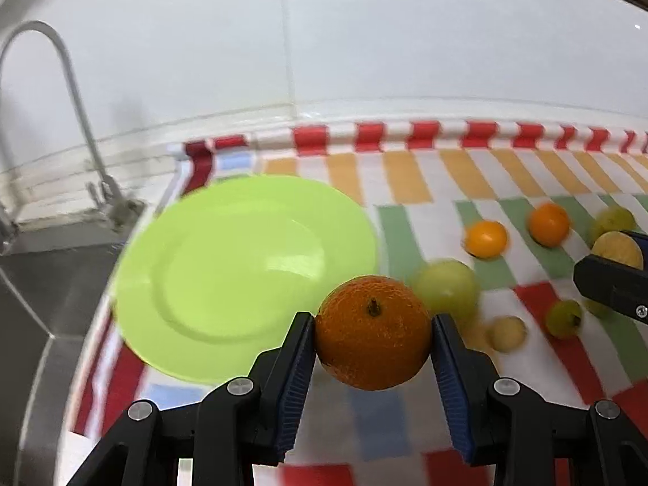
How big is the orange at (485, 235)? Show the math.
True size ≈ 3.1 cm
Endpoints: (485, 220), (485, 259)
Apparent size = 259 − 220 = 39 px
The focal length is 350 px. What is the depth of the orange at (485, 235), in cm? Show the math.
Depth = focal length × true size / apparent size = 350 × 3.1 / 39 = 27.8 cm
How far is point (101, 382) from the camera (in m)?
0.18
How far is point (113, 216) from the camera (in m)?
0.31
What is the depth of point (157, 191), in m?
0.36
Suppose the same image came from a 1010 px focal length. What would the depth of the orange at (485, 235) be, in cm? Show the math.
Depth = focal length × true size / apparent size = 1010 × 3.1 / 39 = 80.3 cm
